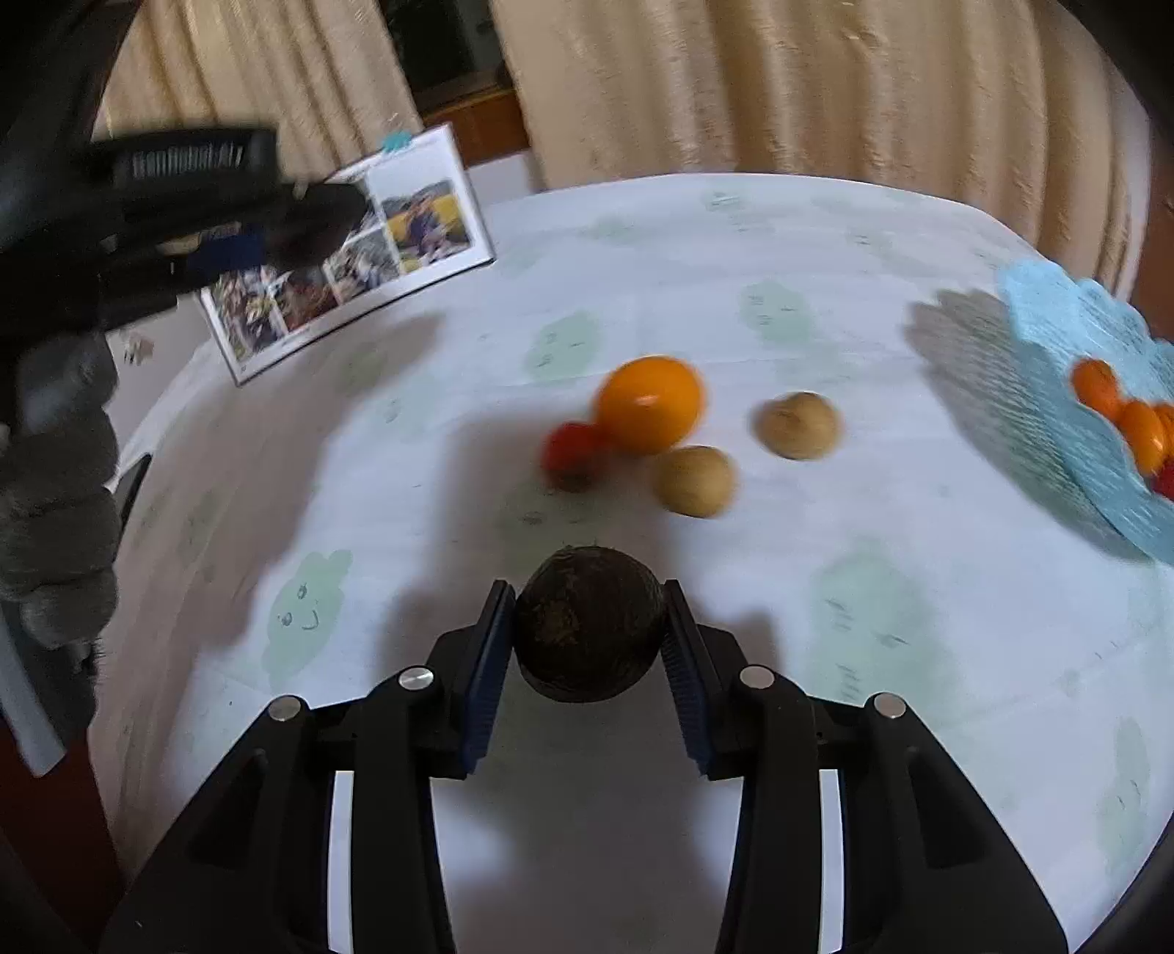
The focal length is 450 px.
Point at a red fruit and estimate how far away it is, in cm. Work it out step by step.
Pixel: (577, 448)
Edge pixels: (568, 491), (581, 423)
Apparent size = sqrt((581 - 568)**2 + (491 - 423)**2) = 69 px
Real size ~ 2.6 cm
Distance = focal length * real size / apparent size = 450 * 2.6 / 69 = 17.0 cm
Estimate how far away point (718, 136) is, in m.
0.52
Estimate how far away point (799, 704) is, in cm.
6.5
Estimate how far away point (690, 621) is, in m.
0.10
